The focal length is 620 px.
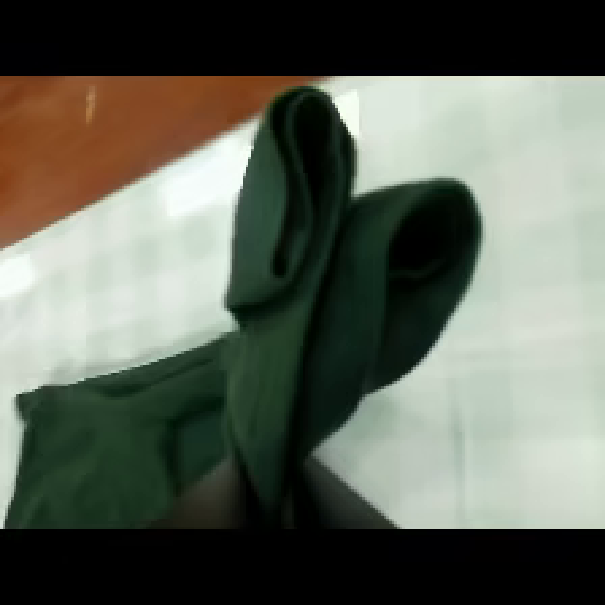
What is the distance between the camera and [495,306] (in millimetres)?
341

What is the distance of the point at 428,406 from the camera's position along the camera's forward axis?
363 millimetres

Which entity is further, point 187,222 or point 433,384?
point 187,222

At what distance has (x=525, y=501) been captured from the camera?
1.062 feet

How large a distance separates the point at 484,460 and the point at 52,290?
0.51 m

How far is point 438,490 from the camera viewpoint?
355 mm

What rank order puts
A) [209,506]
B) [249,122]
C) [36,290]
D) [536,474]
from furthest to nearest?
1. [36,290]
2. [249,122]
3. [536,474]
4. [209,506]

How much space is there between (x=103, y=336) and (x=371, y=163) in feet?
1.06

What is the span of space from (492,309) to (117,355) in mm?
362

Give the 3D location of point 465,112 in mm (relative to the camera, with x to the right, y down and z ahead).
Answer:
(118, -130, 360)

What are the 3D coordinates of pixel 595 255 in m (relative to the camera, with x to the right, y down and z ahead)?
(0.165, -0.040, 0.309)

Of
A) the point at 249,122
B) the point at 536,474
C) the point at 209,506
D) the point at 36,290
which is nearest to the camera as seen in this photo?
the point at 209,506

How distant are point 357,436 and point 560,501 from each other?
4.81 inches

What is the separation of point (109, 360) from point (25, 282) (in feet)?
0.67

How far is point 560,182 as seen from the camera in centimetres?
32.1

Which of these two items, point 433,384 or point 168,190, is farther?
point 168,190

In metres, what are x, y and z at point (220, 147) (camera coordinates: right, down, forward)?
(-0.035, -0.156, 0.509)

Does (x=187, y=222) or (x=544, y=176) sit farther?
(x=187, y=222)

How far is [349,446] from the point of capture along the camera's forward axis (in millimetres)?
398

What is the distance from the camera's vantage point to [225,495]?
0.15 meters

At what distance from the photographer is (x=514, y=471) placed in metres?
0.33

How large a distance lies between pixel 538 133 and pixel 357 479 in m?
0.23

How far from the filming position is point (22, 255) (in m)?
0.74
